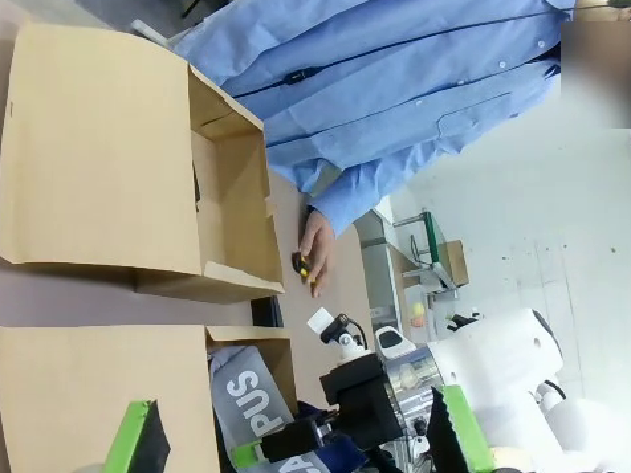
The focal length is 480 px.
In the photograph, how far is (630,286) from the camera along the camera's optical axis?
3.340m

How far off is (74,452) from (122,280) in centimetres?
20.2

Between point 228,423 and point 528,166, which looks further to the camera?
point 528,166

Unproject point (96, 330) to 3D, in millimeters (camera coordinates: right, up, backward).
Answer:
(-163, -68, -327)

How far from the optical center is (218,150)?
0.670 meters

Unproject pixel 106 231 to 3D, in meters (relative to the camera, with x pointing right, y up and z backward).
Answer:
(-0.166, 0.006, -0.359)

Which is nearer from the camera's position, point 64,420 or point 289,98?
point 64,420

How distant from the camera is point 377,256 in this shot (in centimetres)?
235.9

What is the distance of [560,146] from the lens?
12.046 feet

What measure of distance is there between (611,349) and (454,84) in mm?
3523

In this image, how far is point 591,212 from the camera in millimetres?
3576

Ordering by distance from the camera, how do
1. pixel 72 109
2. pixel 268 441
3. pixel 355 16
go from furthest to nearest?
pixel 355 16
pixel 268 441
pixel 72 109

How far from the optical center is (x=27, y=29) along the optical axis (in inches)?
14.04

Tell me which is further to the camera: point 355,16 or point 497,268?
point 497,268

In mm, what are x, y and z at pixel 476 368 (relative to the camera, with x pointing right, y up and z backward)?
(156, -125, -432)

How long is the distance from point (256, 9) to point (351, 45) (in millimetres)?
157

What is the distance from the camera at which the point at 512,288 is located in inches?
145.51

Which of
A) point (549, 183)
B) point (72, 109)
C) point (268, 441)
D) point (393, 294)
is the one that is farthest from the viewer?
point (549, 183)

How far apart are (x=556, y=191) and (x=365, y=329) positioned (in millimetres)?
3252

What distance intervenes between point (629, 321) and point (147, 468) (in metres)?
4.145

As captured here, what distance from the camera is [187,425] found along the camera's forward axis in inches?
14.59

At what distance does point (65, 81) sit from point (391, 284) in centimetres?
183.9

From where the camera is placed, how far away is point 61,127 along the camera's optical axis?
1.162 feet
